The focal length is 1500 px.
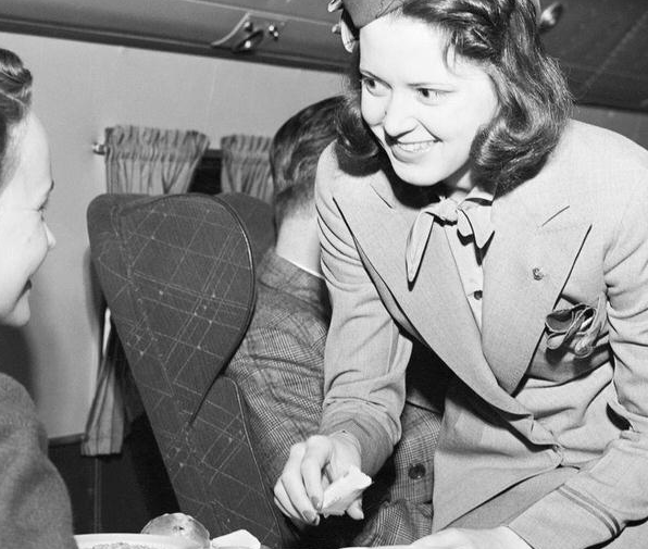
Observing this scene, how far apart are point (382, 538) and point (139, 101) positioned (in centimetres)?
168

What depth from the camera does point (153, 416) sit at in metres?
2.78

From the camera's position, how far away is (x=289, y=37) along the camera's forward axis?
4349 mm

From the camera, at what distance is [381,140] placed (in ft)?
6.65

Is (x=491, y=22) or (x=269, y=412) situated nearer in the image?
(x=491, y=22)

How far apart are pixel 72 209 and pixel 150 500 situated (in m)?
0.87

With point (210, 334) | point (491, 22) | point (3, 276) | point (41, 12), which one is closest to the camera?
point (3, 276)

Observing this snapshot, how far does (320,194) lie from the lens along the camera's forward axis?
7.40ft

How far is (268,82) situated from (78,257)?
35.0 inches

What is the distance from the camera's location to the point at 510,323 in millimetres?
2084

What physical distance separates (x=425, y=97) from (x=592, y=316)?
1.34 ft

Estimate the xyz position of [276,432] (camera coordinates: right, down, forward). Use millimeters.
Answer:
(-90, 300, 2848)

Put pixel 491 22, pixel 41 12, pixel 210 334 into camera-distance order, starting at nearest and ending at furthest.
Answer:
pixel 491 22, pixel 210 334, pixel 41 12

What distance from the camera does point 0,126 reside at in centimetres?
162

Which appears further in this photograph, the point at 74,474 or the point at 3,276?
the point at 74,474

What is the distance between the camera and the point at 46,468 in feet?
4.29

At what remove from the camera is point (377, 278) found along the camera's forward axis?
2.21 meters

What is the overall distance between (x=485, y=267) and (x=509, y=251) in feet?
0.15

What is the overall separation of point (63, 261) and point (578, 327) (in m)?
2.15

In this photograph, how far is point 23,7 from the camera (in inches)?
140

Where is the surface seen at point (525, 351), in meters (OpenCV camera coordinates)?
(0.28, 0.11, 2.11)

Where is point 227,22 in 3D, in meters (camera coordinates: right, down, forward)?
(-0.26, -0.69, 4.09)

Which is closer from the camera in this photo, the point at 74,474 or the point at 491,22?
the point at 491,22
